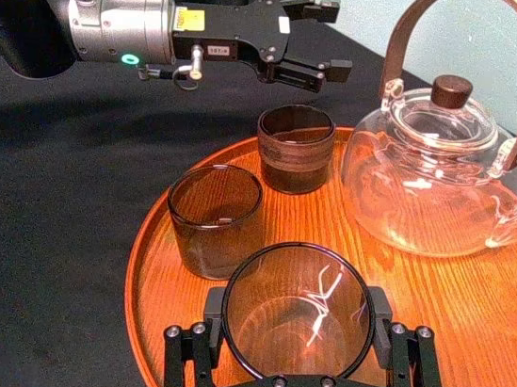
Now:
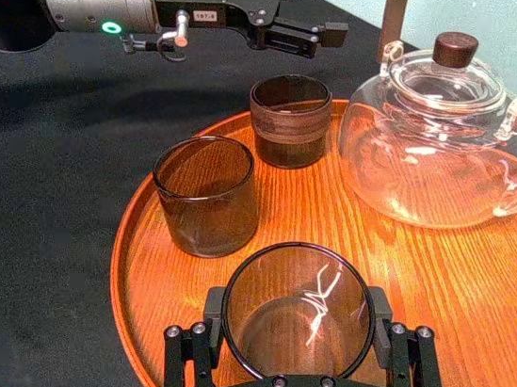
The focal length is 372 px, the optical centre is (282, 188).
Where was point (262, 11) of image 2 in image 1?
[272, 48]
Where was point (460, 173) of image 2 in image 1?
[455, 206]
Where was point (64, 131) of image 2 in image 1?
[77, 151]
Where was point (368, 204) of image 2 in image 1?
[368, 232]
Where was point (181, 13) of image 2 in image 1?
[196, 48]
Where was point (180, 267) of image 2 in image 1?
[189, 289]
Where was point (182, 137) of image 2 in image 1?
[191, 159]
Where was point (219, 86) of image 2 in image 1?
[226, 109]
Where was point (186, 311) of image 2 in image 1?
hidden
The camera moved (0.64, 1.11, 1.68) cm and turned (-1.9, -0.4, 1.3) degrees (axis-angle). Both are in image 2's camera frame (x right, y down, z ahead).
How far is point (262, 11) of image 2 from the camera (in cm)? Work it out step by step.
Same point in image 1: (272, 48)
Lens distortion: small
With the camera's turn undone = (272, 48) rotated by (1.9, 0.4, -1.3) degrees = (271, 34)
Parallax in y = 34 − 11 = 23 px
Pixels from centre = 34 − 188 = -154 px
Depth = (focal length × move down − pixels from centre × move ahead) ÷ parallax = (372 × 1.11 − (-154) × 1.68) ÷ 23 = (412.92 − (-258.72)) ÷ 23 = 671.64 ÷ 23 = 29.2 cm
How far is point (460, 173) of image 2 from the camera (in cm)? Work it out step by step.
Same point in image 1: (455, 206)
Lens distortion: small
With the camera's turn undone = (455, 206) rotated by (1.9, 0.4, -1.3) degrees = (458, 190)
Parallax in y = 190 − 173 = 17 px
Pixels from centre = 190 − 188 = 2 px
Depth = (focal length × move down − pixels from centre × move ahead) ÷ parallax = (372 × 1.11 − 2 × 1.68) ÷ 17 = (412.92 − 3.36) ÷ 17 = 409.56 ÷ 17 = 24.1 cm
